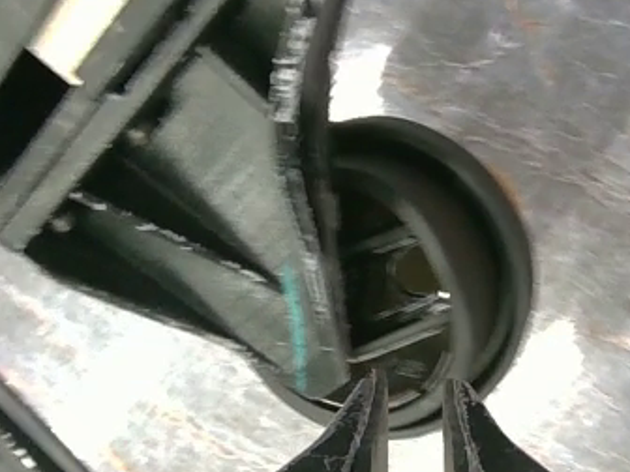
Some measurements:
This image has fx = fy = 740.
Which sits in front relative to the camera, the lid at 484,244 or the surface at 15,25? The surface at 15,25
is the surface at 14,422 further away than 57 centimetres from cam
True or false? False
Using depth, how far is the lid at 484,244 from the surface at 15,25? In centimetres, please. Approximately 10.9 centimetres
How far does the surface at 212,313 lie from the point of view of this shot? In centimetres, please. Approximately 17.5 centimetres
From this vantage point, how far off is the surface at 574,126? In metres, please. Approximately 0.255 metres
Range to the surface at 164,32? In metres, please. Approximately 0.122 metres
